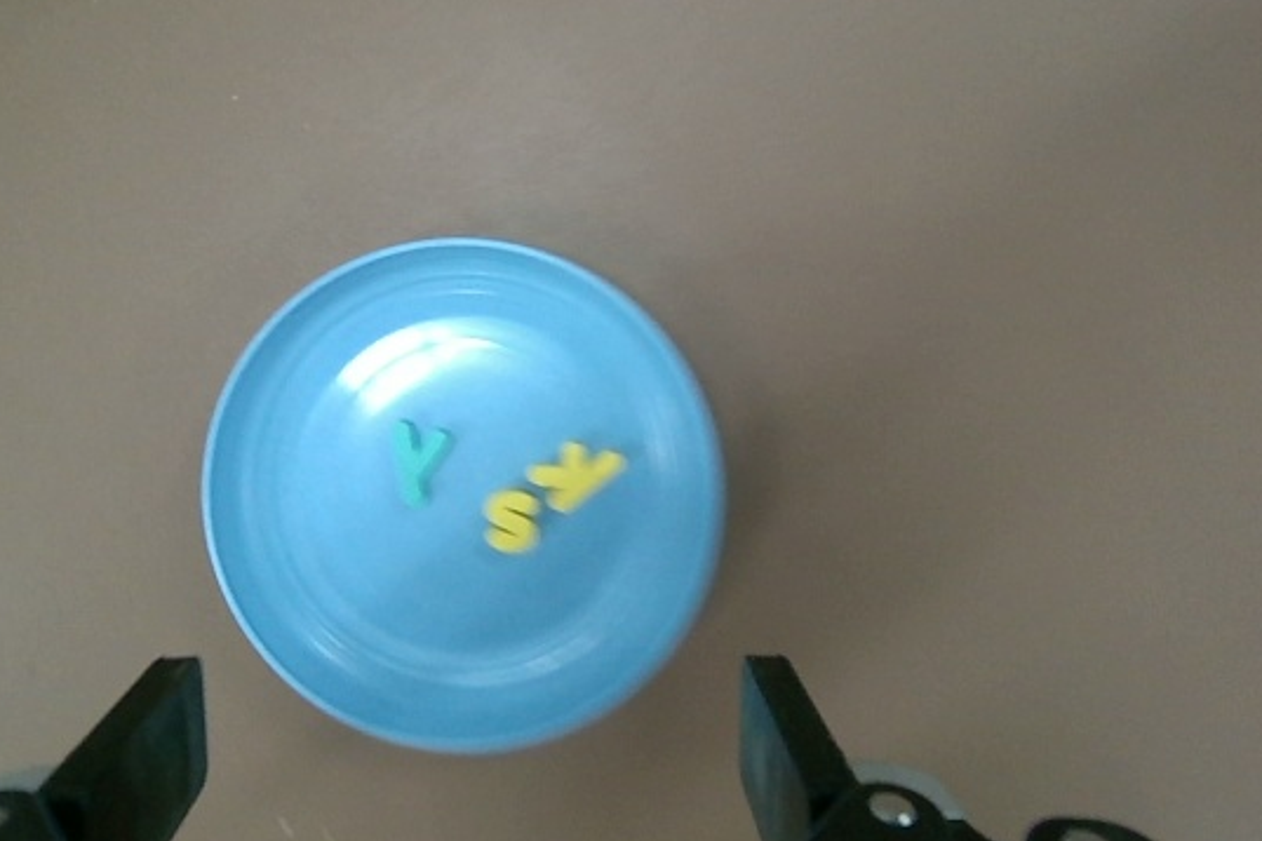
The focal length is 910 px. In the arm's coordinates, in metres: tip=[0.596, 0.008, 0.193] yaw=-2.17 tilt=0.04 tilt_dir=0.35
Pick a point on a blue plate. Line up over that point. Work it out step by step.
Blue plate: pixel (466, 485)
Going straight down, the gripper lands at: (525, 456)
Error right in the image ≈ -0.024 m
Error up in the image ≈ -0.011 m
Image right, in the arm's axes = (cos(yaw), sin(yaw)) = (cos(-2.17), sin(-2.17)) = (-0.564, -0.826)
Image up, in the arm's axes = (-sin(yaw), cos(yaw)) = (0.826, -0.564)
Move = error right × image right + error up × image up = -0.024 × (-0.564, -0.826) + (-0.011) × (0.826, -0.564) = (0.004, 0.026) m
New position = tip + move = (0.596, 0.008) + (0.004, 0.026) = (0.600, 0.034) m
Length of the move = √(0.004² + 0.026²) = 0.026 m
Lined up before moving (within 0.02 m)? 0.026 ≥ 0.02, so no
